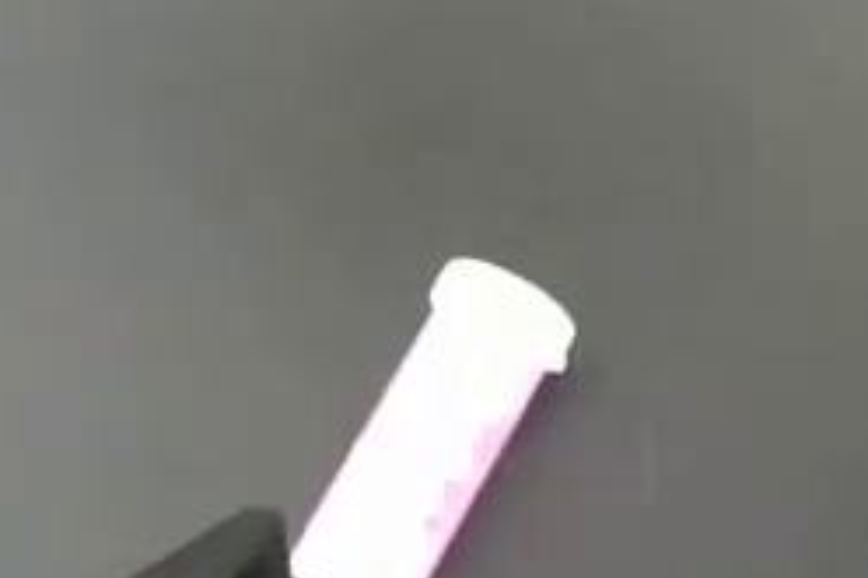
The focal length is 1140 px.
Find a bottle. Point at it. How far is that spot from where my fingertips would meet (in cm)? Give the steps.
Where the fingertips would meet: pixel (587, 559), depth ≈ 11.0 cm
Bottle: pixel (442, 439), depth ≈ 19.3 cm
Ahead = object depth - fingertip depth = 19.3 - 11.0 = 8.3 cm
Right of the fingertips ≈ -1.7 cm
Down from the fingertips ≈ -0.6 cm
Straight-line distance = √(ahead² + right² + down²) = √(8.3² + (-1.7)² + (-0.6)²) = 8.5 cm
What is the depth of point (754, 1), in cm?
24.3
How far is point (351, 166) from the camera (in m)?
0.235
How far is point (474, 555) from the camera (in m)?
0.203
